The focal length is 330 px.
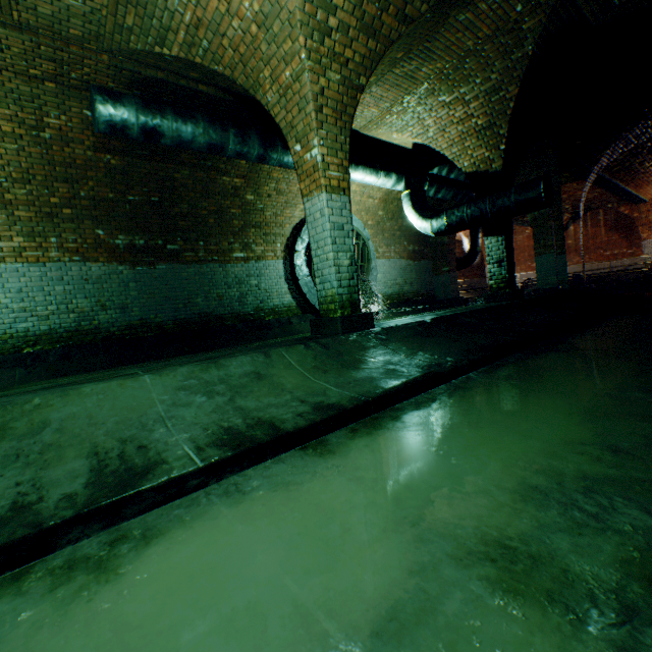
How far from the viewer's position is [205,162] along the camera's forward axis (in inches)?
288

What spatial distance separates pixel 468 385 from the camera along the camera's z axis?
115 inches

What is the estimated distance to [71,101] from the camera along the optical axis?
5398 millimetres

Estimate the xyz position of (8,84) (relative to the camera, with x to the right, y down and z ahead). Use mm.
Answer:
(-4768, -3636, 4898)

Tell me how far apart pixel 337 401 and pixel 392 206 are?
35.0ft

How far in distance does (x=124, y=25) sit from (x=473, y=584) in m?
6.47

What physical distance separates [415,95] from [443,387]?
248 inches

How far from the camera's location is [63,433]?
6.66 ft

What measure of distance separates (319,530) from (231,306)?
7.77m

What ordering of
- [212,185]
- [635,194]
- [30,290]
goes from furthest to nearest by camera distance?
[635,194], [212,185], [30,290]

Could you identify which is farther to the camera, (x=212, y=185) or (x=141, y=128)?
(x=212, y=185)

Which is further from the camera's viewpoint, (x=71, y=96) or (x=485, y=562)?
(x=71, y=96)

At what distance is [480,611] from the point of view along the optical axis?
2.84 ft

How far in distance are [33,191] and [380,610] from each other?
8.18m

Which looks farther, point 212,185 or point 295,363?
point 212,185

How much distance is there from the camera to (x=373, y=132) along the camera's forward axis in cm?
767

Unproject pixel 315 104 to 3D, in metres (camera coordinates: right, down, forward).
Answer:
(-0.13, -2.65, 3.90)

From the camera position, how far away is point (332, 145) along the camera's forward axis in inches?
163

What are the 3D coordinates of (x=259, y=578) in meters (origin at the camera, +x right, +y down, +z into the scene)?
(-0.22, 0.82, 1.06)

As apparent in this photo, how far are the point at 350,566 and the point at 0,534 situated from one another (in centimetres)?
137

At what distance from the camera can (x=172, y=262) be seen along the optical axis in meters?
7.64

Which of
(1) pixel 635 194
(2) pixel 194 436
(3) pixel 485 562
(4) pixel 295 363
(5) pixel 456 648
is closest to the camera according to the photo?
(5) pixel 456 648

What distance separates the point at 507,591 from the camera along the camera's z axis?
912 mm
